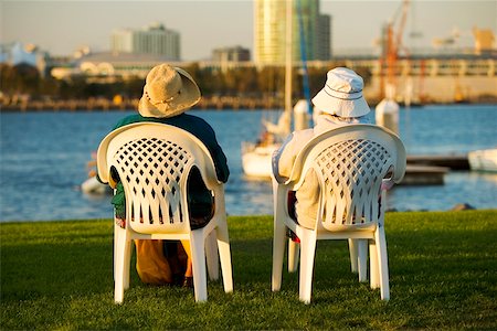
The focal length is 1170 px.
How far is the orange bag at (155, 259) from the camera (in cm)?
755.1
